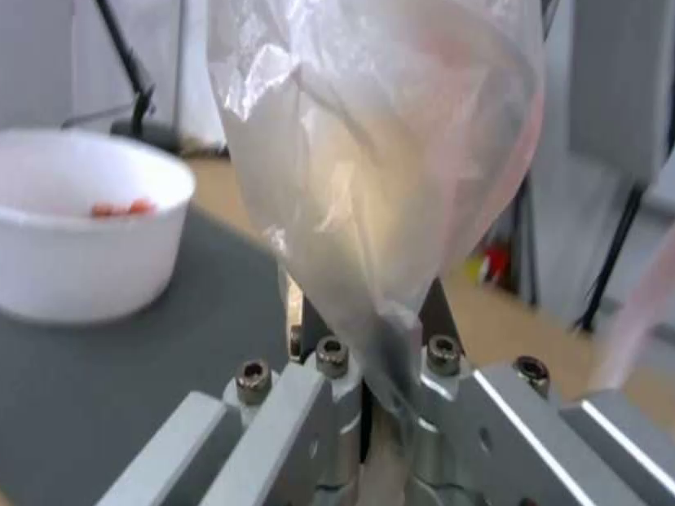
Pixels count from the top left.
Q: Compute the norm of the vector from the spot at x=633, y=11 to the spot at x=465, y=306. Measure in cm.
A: They're about 112.0 centimeters apart.
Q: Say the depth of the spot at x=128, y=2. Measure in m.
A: 0.995 meters, roughly.
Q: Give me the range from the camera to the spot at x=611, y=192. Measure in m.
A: I'd estimate 2.460 meters.
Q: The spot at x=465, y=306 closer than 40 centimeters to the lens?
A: No
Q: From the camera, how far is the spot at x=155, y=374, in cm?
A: 38.0 centimeters, roughly.
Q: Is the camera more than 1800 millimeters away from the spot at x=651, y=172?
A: No
